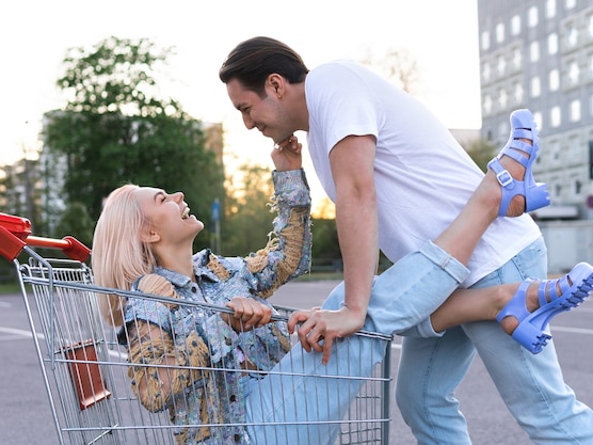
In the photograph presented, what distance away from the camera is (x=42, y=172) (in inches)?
1557

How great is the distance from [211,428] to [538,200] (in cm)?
114

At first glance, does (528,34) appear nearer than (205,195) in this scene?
No

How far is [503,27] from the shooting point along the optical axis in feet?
210

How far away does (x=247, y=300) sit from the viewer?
105 inches

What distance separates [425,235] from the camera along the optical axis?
272 cm

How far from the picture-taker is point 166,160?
42.1 meters

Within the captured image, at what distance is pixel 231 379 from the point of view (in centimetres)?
277

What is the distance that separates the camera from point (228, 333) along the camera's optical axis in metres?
2.75

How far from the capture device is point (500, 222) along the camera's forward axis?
2744 millimetres

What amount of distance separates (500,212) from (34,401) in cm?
540

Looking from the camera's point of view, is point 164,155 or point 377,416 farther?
point 164,155

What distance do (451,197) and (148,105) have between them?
40.7 meters

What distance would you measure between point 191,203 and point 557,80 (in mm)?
27962

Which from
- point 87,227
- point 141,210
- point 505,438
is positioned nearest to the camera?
point 141,210

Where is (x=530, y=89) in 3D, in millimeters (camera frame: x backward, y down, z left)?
(-61514, -8787, -15429)

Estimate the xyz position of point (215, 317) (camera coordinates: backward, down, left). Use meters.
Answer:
(-2.75, 0.28, 0.24)

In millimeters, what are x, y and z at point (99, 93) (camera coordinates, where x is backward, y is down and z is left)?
(-41811, -5745, 8759)

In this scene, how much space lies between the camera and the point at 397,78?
43.6 m

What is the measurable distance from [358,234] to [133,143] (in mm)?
40287

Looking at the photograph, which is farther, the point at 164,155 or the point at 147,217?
the point at 164,155

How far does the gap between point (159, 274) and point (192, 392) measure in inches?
19.7

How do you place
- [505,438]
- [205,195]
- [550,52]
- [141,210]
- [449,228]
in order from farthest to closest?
[550,52], [205,195], [505,438], [141,210], [449,228]
